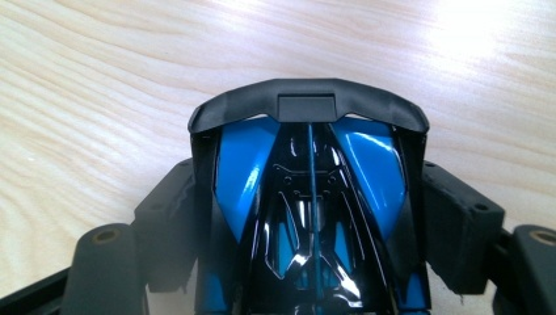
pixel (349, 227) depth estimate = 0.076 m
depth reading for pixel (70, 87) = 0.150 m
distance camera to pixel (226, 151) = 0.077 m
depth reading for pixel (146, 97) = 0.145 m
further back: pixel (464, 278) or pixel (54, 49) = pixel (54, 49)
range pixel (146, 97) to pixel (54, 49) = 0.071 m
pixel (487, 114) camera distance = 0.134 m
3D dist pixel (487, 114) to pixel (70, 87) = 0.210 m
